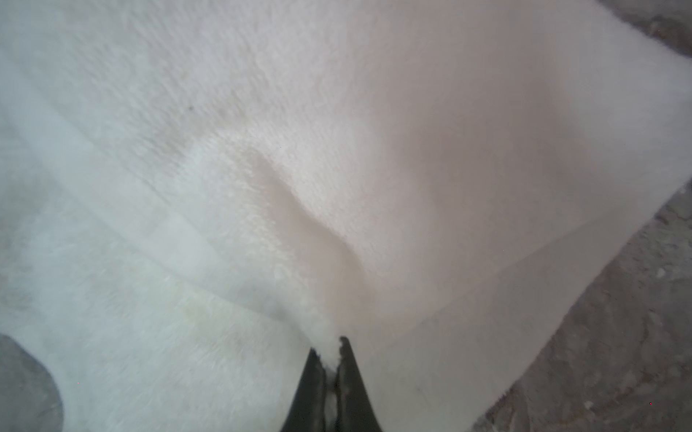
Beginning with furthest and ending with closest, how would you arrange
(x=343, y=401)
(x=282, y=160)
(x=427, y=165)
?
1. (x=427, y=165)
2. (x=282, y=160)
3. (x=343, y=401)

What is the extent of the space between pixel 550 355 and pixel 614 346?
0.044 metres

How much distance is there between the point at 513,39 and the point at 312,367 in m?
0.153

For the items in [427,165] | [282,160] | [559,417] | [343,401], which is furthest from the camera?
[559,417]

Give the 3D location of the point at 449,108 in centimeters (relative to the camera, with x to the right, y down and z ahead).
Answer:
(4.6, -4.6, 11.3)

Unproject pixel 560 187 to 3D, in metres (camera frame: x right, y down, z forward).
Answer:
(0.109, -0.014, 0.132)

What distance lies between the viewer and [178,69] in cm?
7.4

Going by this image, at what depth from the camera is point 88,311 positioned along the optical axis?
3.54 inches

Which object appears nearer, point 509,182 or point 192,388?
point 192,388

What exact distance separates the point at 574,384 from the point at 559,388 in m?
0.011

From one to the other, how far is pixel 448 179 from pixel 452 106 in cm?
3.1

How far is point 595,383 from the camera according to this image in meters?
0.162

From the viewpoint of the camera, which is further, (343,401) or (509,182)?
(509,182)

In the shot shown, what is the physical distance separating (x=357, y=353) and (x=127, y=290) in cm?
9.8

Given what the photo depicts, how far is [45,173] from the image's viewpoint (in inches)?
3.01

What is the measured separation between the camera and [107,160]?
3.02 inches

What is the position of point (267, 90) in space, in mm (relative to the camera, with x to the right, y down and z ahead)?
(-28, -41, 83)

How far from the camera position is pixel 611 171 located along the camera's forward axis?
0.443 ft

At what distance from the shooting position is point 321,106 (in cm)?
9.1

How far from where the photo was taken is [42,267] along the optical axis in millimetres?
84

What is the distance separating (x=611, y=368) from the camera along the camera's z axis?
163mm

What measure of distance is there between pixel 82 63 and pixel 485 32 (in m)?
0.152

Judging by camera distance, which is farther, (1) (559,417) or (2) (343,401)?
(1) (559,417)
